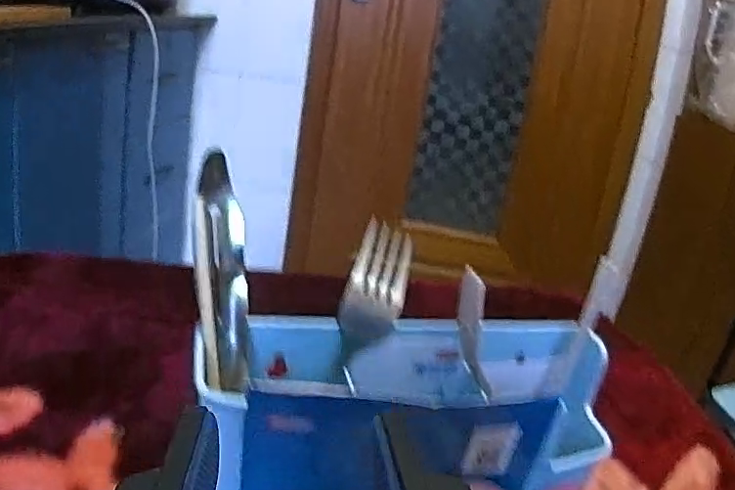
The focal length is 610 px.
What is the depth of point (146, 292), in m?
0.483
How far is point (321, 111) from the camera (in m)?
1.474
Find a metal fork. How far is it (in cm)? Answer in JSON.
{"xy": [380, 272], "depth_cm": 27.7}
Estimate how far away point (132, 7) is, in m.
1.113
